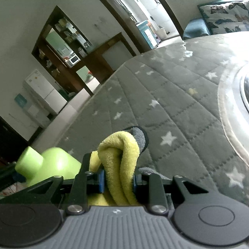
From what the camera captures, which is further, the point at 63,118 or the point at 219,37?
the point at 63,118

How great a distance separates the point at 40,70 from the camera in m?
3.490

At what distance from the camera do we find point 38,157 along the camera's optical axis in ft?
0.416

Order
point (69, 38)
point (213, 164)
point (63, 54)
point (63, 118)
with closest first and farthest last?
point (213, 164) → point (69, 38) → point (63, 118) → point (63, 54)

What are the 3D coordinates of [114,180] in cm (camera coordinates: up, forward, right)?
(-4.2, 10.2, -0.7)

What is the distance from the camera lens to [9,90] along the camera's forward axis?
293.2 cm

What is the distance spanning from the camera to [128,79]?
439mm

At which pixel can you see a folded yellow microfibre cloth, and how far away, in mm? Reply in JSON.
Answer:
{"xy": [122, 163], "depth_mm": 105}

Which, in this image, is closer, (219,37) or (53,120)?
(219,37)

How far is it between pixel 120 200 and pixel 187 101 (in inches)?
7.32

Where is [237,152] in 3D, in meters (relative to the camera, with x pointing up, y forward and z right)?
(-0.028, 0.116, 0.123)

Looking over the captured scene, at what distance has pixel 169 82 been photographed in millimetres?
288

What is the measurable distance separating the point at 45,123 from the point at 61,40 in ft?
7.894

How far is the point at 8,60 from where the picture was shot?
2.733 m

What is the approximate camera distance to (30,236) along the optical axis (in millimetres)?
30

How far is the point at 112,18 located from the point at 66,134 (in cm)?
222.8

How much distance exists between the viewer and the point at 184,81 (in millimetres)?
260

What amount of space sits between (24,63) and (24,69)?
0.660 feet
